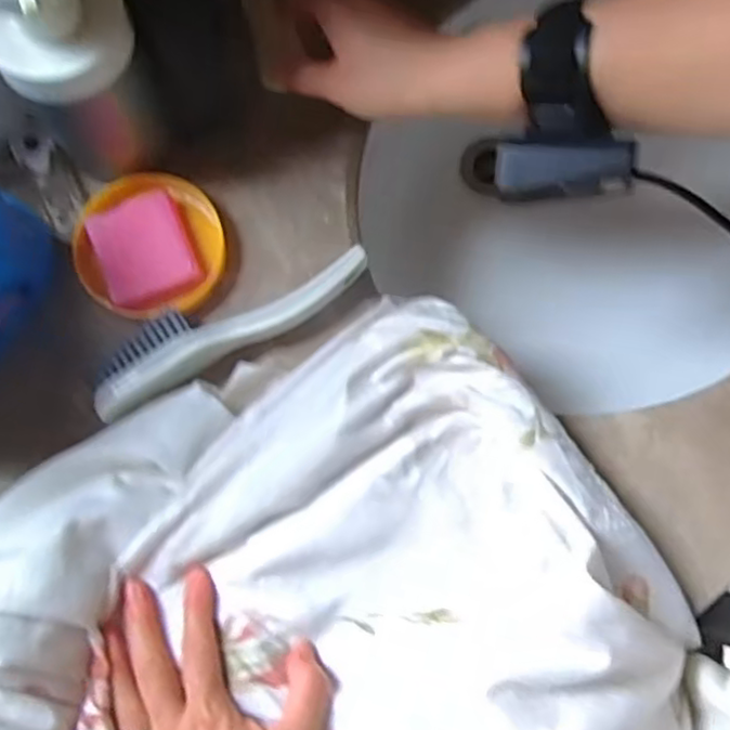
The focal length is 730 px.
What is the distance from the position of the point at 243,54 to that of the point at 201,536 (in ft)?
1.093

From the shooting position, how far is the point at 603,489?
0.448 meters

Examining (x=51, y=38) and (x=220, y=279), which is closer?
(x=51, y=38)

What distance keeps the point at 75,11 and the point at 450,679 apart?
1.351 ft

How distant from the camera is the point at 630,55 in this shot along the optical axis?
13.43 inches

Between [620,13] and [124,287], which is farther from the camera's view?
[124,287]

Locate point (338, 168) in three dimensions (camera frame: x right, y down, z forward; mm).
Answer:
(-19, -143, 531)

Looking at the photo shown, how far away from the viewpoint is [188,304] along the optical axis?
0.487 metres

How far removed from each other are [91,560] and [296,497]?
0.121 metres

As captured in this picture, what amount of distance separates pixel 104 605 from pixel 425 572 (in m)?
0.187

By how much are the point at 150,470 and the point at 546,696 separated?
26.4 centimetres

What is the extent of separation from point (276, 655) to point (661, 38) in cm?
37.5

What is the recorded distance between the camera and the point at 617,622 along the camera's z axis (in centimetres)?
39.9

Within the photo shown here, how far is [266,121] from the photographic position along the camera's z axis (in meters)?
0.549

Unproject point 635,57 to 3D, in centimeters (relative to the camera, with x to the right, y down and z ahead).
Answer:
(12.6, -14.3, 34.0)

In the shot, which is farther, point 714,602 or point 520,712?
point 714,602

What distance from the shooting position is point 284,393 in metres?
0.458

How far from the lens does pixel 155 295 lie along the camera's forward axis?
48.4 cm

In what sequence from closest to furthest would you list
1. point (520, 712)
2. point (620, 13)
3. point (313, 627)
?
point (620, 13) → point (520, 712) → point (313, 627)

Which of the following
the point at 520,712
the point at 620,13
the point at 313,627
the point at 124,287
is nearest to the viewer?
the point at 620,13

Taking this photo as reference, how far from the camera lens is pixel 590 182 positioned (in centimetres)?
38.0

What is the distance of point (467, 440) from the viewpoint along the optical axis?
459mm

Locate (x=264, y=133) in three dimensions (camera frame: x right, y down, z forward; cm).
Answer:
(-7.6, -17.5, 55.3)
